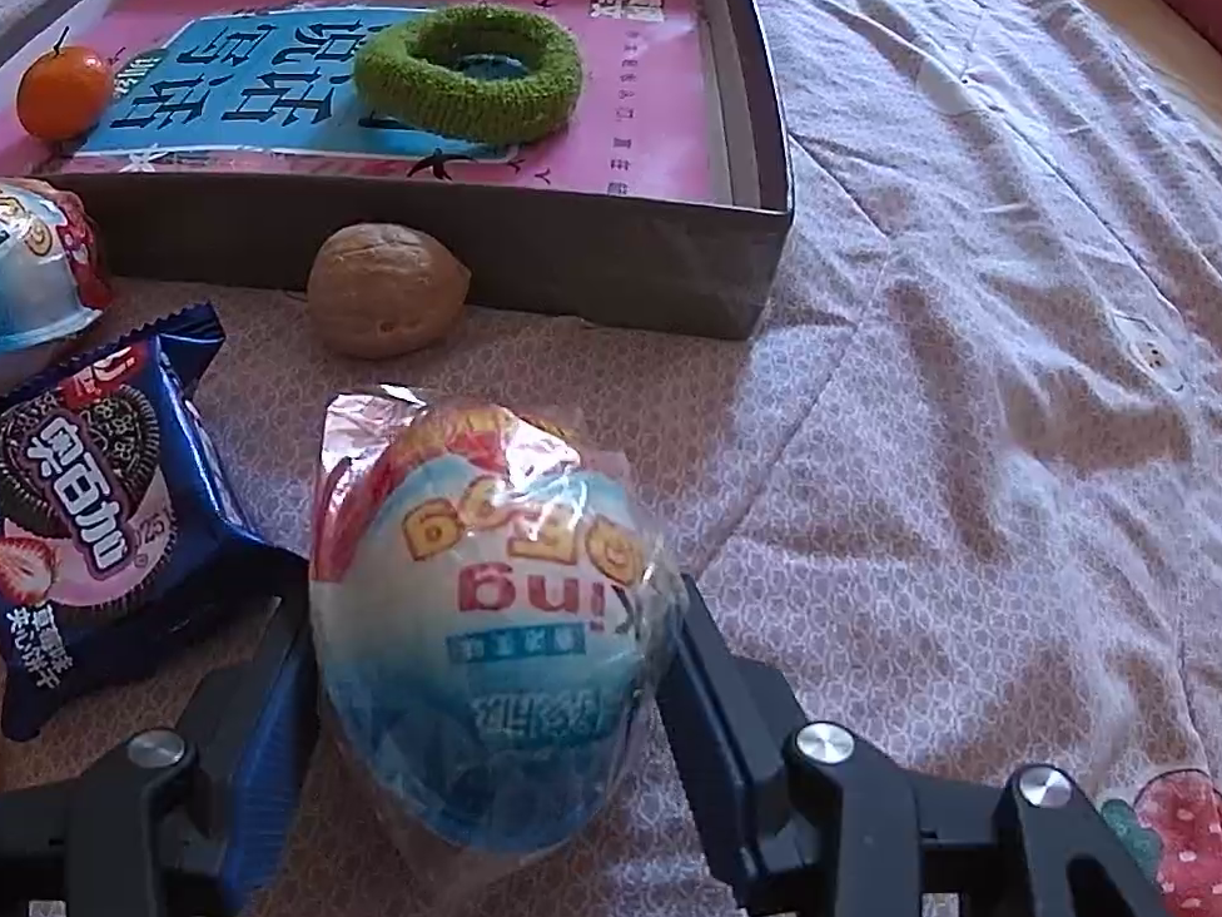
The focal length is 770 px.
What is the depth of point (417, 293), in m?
0.159
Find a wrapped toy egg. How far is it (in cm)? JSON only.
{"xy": [493, 629], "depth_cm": 8.7}
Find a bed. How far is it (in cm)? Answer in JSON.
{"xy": [1007, 404], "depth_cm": 16.0}
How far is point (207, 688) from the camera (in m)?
0.089
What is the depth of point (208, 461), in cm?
12.6
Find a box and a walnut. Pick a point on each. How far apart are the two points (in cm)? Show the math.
Box: at (631, 247), depth ≈ 16.7 cm
Walnut: at (387, 291), depth ≈ 15.7 cm
Gap in the image plane ≈ 5.4 cm
Depth gap = 16.7 - 15.7 = 1.0 cm
Total distance = √(gap in the image plane² + depth gap²) = √(5.4² + 1.0²) = 5.5 cm
